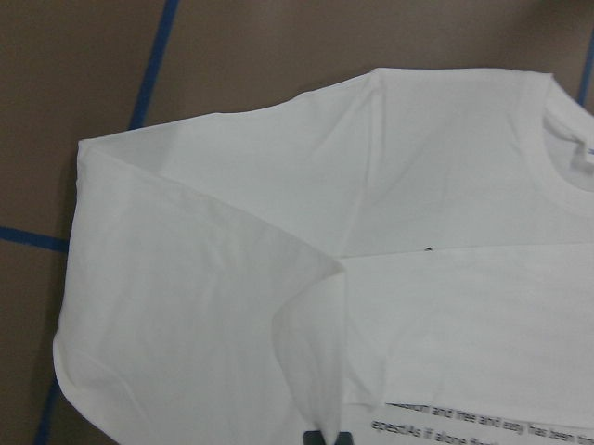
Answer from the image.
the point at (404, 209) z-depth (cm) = 38.8
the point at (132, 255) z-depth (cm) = 33.5
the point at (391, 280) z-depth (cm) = 38.3
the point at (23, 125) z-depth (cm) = 33.0
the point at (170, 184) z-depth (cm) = 34.7
